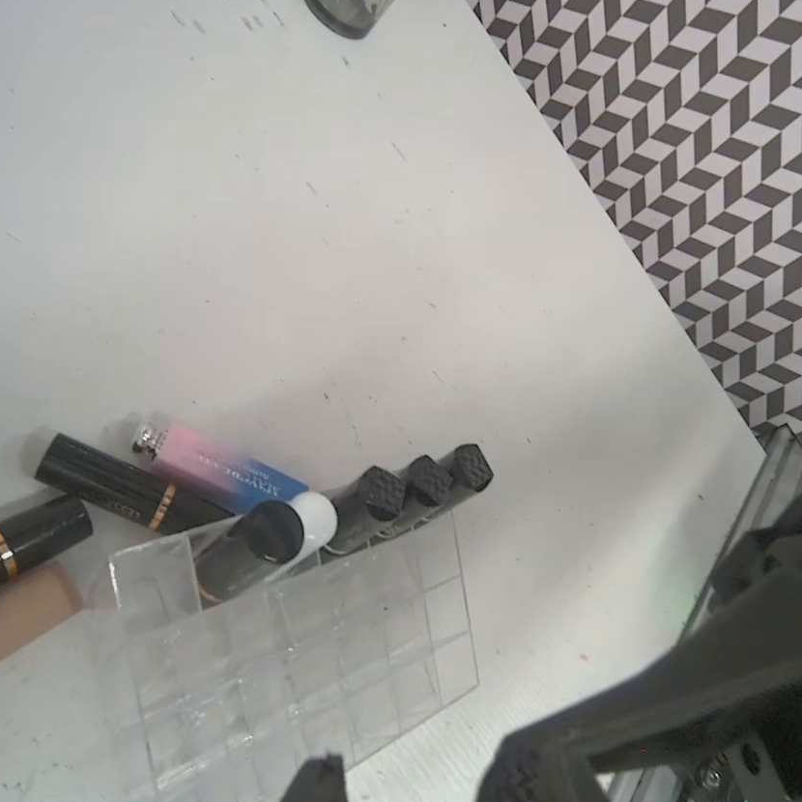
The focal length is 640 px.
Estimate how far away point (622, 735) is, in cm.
14.2
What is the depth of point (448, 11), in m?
0.646
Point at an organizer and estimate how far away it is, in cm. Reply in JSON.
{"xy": [313, 667], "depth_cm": 31.0}
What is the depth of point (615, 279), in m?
0.606
